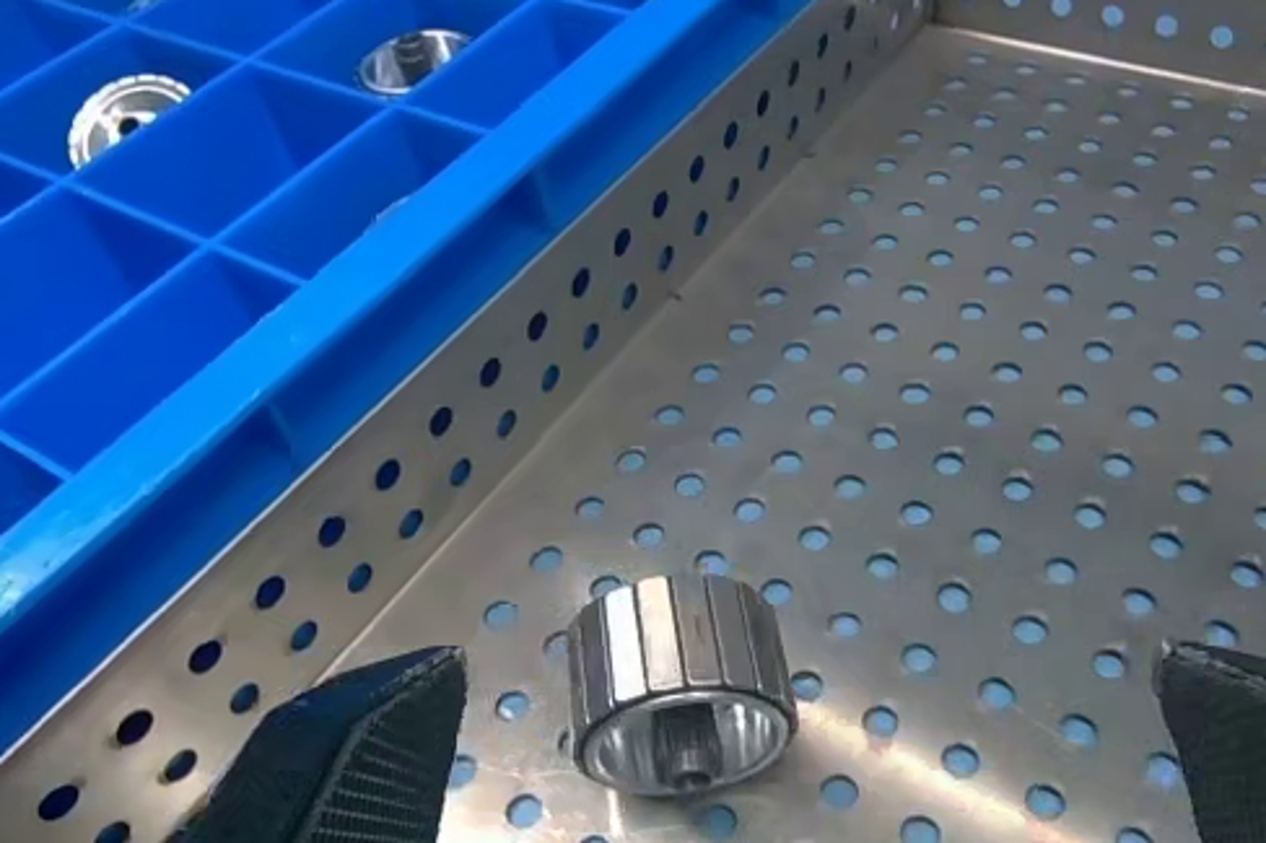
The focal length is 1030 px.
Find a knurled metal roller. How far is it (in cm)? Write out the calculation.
Location: (714, 686)
Opposite edges: (571, 691), (791, 679)
Size in the image = √((791 - 571)² + (691 - 679)²) = 220 px
True size ≈ 3.8 cm
Depth = focal length · true size / size in the image = 1030 · 3.8 / 220 = 17.8 cm
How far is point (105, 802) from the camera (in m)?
0.175
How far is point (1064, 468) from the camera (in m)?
0.238
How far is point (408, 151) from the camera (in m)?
0.268
